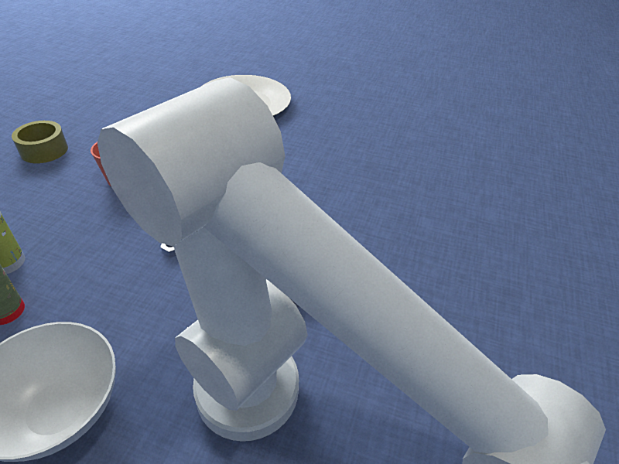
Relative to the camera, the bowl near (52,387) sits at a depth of 63.2 centimeters.
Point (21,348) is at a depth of 62.4 centimeters.
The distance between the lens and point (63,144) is 102.3 centimeters.
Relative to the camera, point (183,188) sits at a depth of 34.3 centimeters.
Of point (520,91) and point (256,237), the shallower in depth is point (256,237).
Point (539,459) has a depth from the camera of 44.1 centimeters.
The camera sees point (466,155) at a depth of 109.5 centimeters.
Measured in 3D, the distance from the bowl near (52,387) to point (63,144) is 59.6 centimeters.
